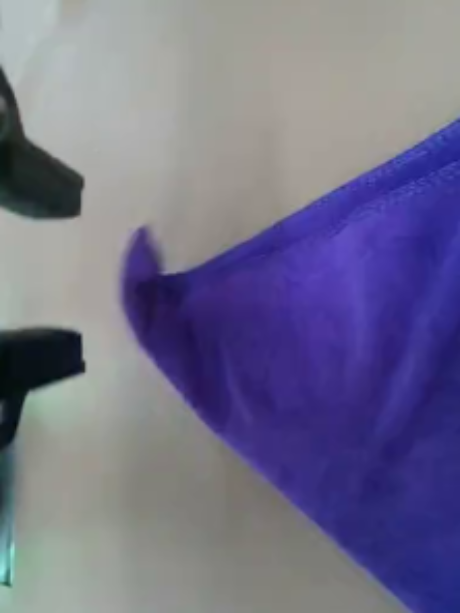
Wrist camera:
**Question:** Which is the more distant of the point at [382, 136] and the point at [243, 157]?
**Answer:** The point at [243, 157].

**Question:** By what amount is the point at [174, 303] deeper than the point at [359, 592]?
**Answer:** About 3.5 inches.

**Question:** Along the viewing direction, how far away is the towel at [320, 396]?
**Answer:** About 8.6 inches.

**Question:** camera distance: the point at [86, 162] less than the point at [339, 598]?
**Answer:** No.

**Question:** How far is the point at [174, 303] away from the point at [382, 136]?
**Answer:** About 5.9 inches.

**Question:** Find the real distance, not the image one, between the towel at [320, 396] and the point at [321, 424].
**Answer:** About 0.5 inches.

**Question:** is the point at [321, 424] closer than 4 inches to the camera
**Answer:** No.

